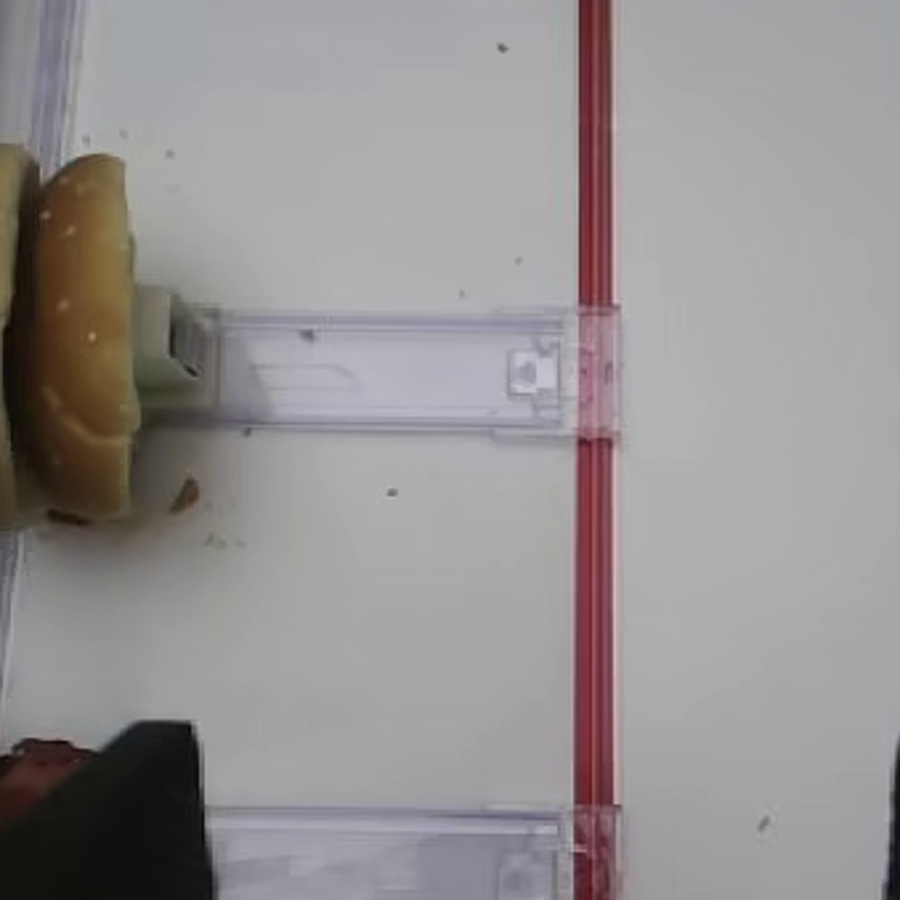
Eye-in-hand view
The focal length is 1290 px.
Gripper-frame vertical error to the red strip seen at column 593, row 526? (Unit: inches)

down: 2.9

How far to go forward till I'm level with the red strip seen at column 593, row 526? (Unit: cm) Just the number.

22.9

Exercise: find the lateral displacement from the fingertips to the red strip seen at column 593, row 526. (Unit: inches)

right: 0.5

